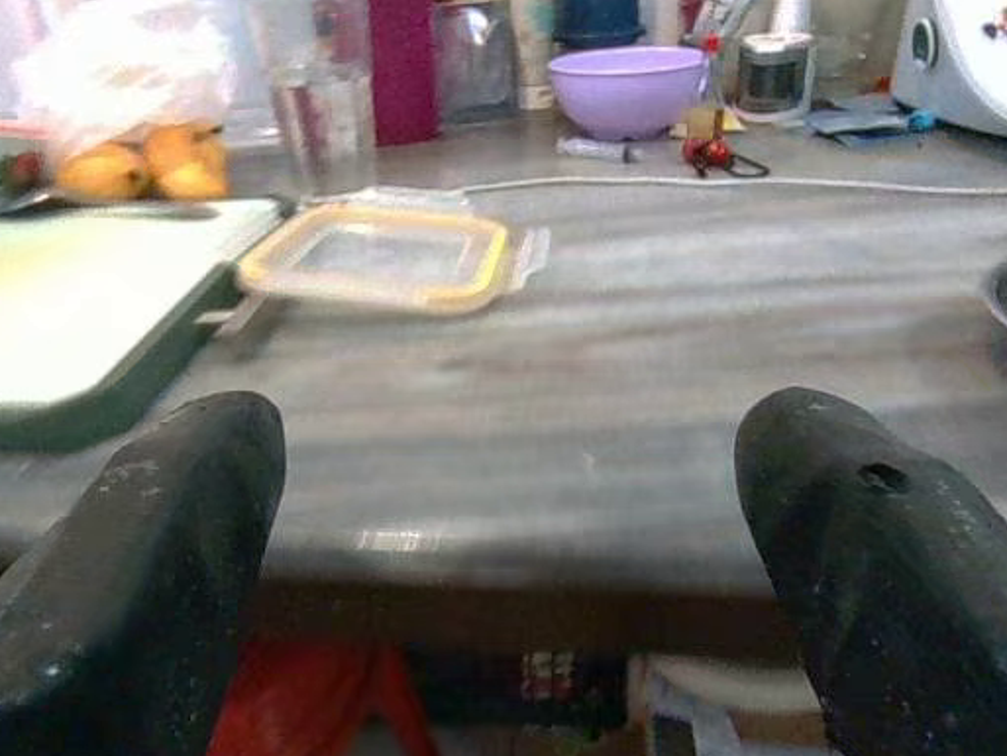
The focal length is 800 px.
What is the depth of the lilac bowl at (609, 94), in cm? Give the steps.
Real size ≈ 12.0 cm
Edge pixels: (558, 98), (703, 87)
Size in pixels = √((703 − 558)² + (98 − 87)²) = 145 px
Depth = focal length × real size ÷ size in pixels = 800 × 12.0 ÷ 145 = 66.2 cm
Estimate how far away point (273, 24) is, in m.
0.51
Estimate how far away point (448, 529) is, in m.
0.26
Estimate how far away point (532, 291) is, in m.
0.42
